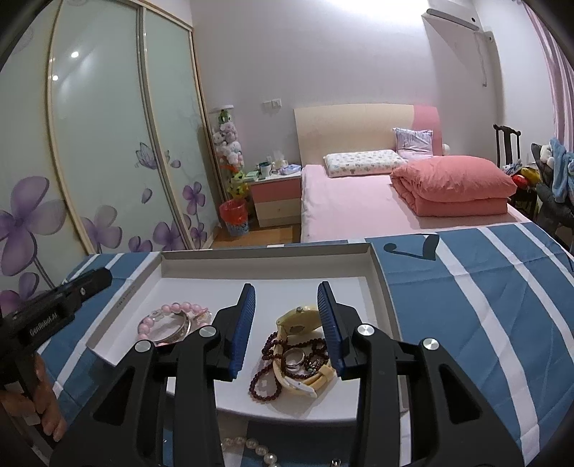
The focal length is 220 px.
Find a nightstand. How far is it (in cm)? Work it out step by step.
Location: (276, 195)
Opposite edges: (275, 175), (280, 225)
Size in the image = √((280 - 275)² + (225 - 175)²) = 50 px
True size ≈ 46.1 cm
Distance from the camera = focal length × true size / size in the image = 220 × 46.1 / 50 = 202.8 cm
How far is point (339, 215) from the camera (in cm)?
111.1
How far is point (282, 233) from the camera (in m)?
1.914
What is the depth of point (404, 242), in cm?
31.4
